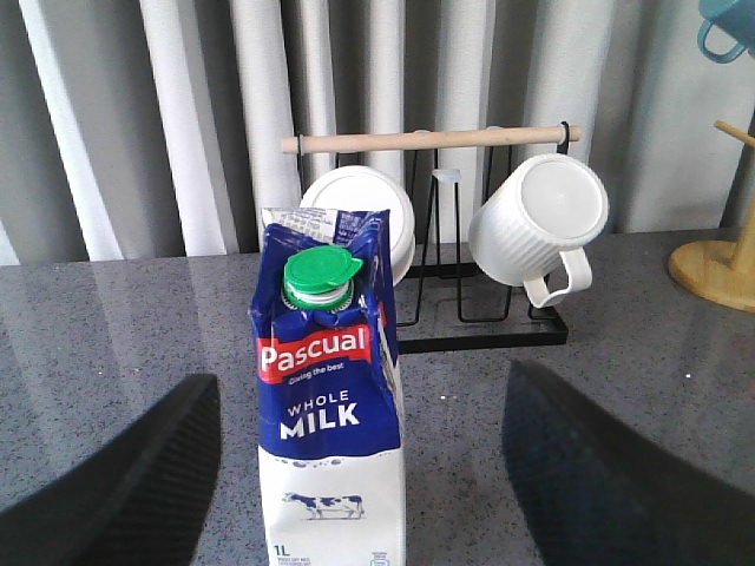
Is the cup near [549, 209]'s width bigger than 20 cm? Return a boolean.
false
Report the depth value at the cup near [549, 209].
Roughly 42.1 cm.
